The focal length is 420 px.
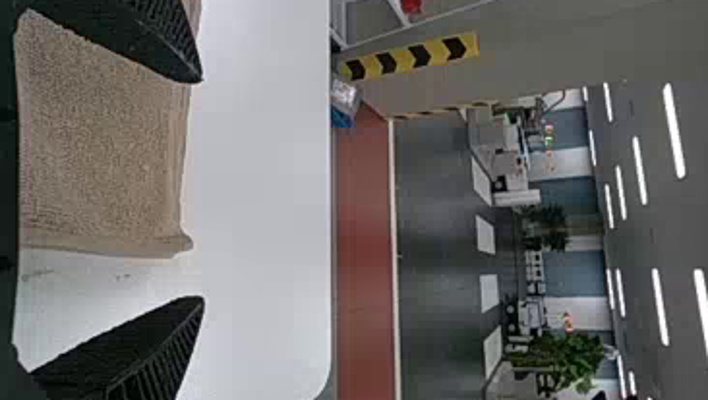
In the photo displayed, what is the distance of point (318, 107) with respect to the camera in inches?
20.15

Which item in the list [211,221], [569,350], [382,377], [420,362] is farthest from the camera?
[569,350]

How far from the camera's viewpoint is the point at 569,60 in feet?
7.19

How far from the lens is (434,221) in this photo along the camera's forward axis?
416.3cm

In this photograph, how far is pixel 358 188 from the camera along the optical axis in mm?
2610

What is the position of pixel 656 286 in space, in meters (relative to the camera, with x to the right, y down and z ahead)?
(5.098, 1.467, 6.864)

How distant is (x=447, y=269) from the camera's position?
4.54 metres

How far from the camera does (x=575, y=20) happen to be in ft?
6.09

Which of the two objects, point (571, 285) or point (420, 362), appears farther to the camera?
point (571, 285)

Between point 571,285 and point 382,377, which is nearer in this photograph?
point 382,377

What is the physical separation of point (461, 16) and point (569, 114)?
12.54m

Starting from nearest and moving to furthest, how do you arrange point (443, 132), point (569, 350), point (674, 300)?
point (443, 132) → point (674, 300) → point (569, 350)

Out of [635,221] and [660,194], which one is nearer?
[660,194]

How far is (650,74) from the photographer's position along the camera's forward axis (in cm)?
234.0

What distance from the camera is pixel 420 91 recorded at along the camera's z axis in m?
2.56

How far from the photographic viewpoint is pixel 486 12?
80.28 inches

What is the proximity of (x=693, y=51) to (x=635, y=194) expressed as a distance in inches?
269.97

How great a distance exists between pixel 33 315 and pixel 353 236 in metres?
2.26

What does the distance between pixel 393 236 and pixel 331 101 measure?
4.190ft

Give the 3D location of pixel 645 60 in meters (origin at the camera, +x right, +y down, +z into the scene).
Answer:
(1.590, -0.761, 2.192)

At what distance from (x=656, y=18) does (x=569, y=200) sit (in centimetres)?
1213.7

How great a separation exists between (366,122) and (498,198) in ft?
21.82

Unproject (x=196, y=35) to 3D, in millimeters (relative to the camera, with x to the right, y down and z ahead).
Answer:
(-125, -131, 334)
